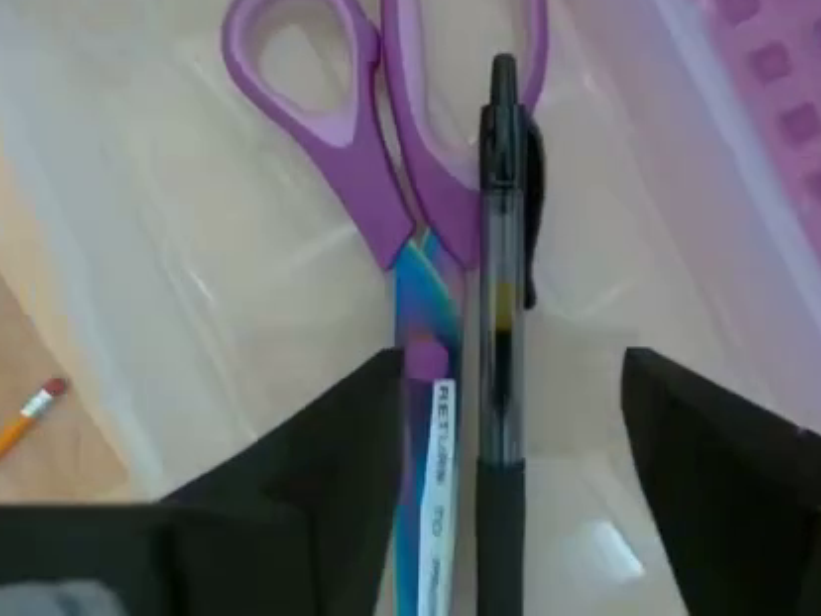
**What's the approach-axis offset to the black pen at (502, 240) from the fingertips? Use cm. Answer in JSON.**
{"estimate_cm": 3.4}

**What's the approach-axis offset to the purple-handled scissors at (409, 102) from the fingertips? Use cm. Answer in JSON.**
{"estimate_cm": 4.9}

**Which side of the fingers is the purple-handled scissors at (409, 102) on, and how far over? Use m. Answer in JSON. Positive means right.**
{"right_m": -0.020}

